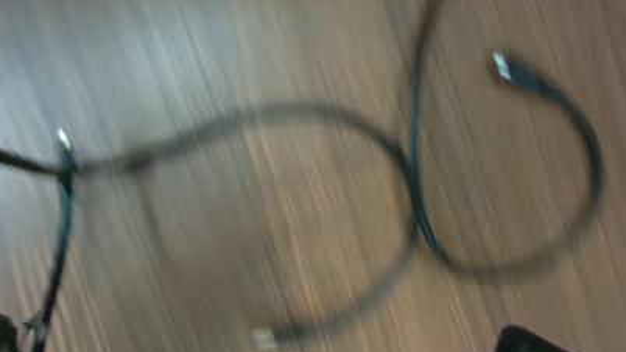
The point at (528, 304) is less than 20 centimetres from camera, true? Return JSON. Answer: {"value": false}
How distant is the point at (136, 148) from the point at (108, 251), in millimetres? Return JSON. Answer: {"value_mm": 66}
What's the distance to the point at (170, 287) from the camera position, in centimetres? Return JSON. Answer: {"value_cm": 31.1}
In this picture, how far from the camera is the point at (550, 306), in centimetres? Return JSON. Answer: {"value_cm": 36.8}
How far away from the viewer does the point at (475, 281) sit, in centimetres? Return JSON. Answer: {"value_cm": 35.5}
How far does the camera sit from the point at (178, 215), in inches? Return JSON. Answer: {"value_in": 12.2}
